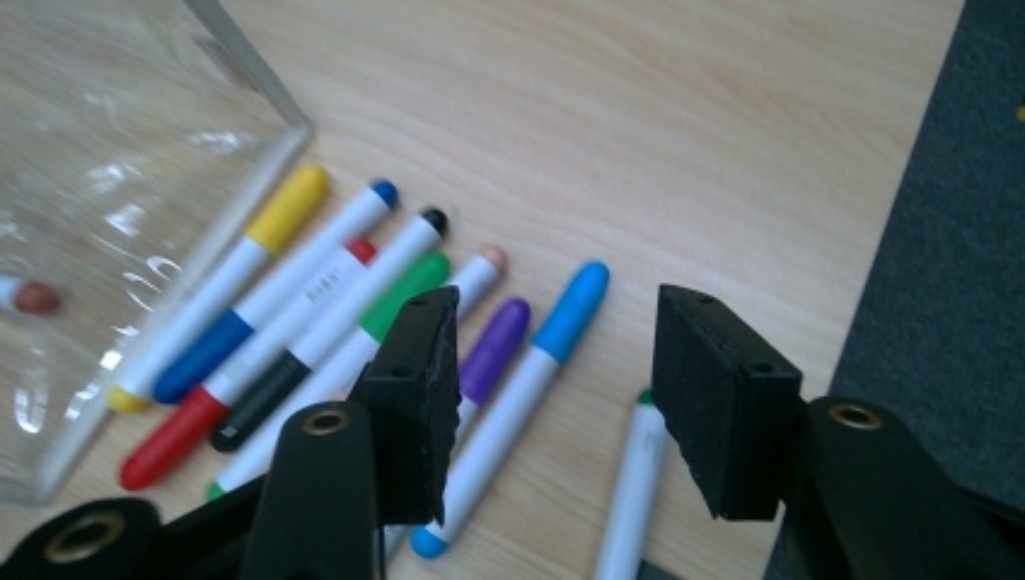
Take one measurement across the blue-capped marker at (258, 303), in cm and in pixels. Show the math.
Real size ~ 13.6 cm
Edge pixels: (154, 398), (393, 183)
Size in the image = sqrt((393 - 154)**2 + (398 - 183)**2) = 321 px
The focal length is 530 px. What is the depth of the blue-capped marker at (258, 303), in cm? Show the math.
Distance from the camera = focal length * real size / size in the image = 530 * 13.6 / 321 = 22.5 cm
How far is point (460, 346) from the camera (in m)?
0.232
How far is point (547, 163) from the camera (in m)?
0.261
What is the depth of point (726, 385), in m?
0.074
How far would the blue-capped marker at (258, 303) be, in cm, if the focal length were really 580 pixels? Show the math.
Distance from the camera = focal length * real size / size in the image = 580 * 13.6 / 321 = 24.6 cm
